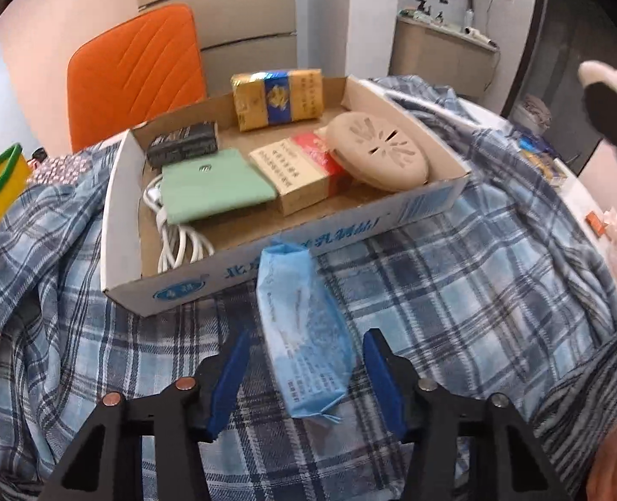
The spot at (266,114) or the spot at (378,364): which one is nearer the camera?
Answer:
the spot at (378,364)
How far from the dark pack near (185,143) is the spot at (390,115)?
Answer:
roughly 0.18 metres
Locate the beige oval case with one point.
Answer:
(381,152)
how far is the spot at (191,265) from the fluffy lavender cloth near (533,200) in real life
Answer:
not in view
